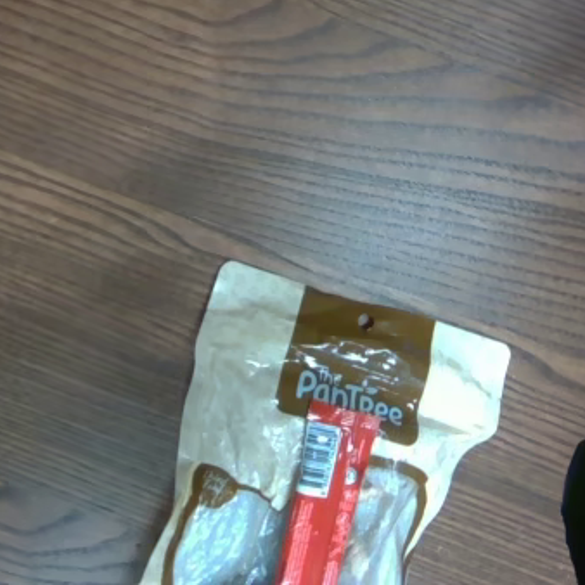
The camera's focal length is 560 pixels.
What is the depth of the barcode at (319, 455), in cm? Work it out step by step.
Actual size ≈ 3.3 cm
Edges: (312, 496), (325, 424)
Apparent size = √((325 − 312)² + (496 − 424)²) = 73 px
Depth = focal length × actual size ÷ apparent size = 560 × 3.3 ÷ 73 = 25.3 cm
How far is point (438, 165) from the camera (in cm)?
28.6
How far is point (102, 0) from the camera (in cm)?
28.4
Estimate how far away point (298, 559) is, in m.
0.256
